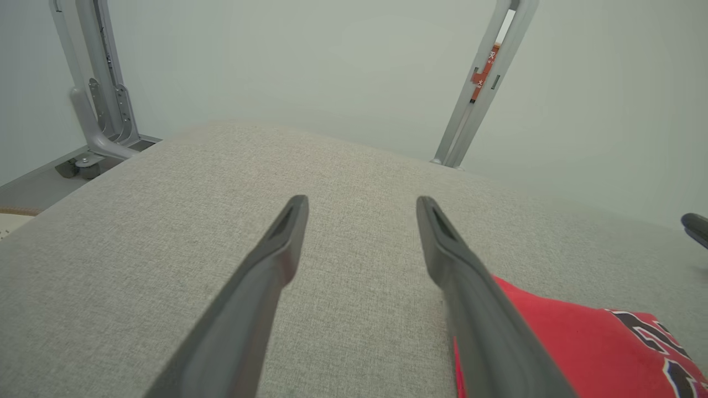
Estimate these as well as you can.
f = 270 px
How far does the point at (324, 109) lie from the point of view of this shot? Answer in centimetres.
77.0 centimeters
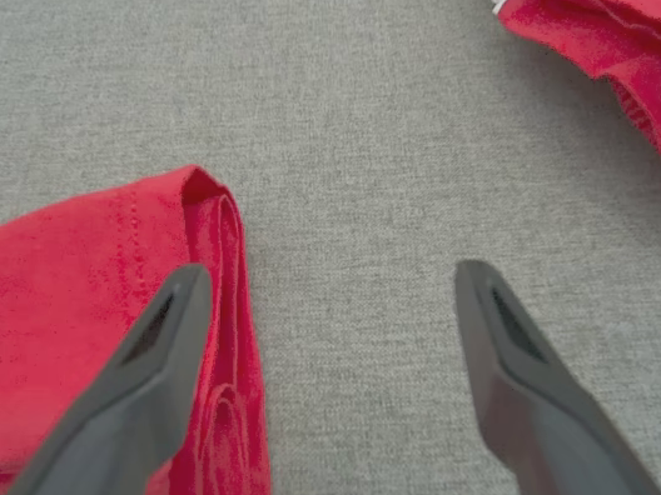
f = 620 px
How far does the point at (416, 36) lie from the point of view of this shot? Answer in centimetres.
24.5 centimeters
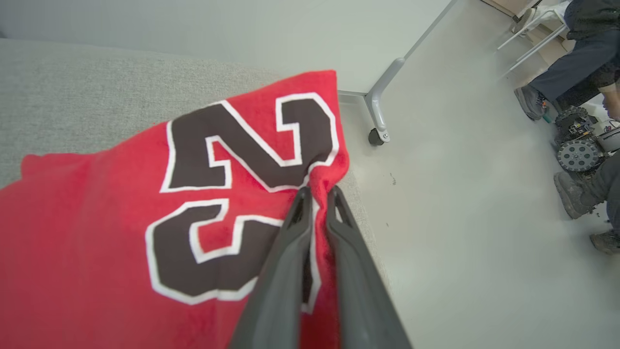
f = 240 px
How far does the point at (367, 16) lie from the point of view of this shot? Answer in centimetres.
60.0 centimeters
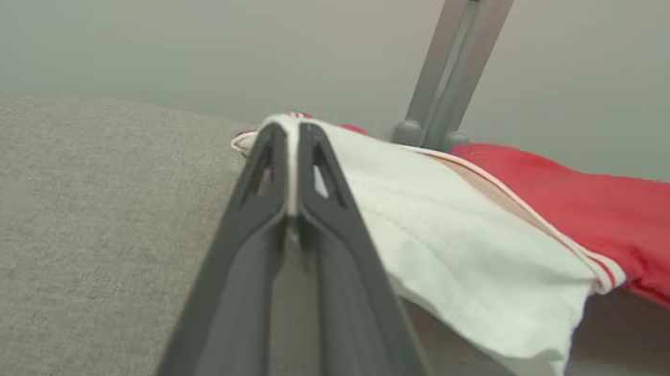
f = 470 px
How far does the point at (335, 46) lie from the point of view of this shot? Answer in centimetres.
61.6 centimeters
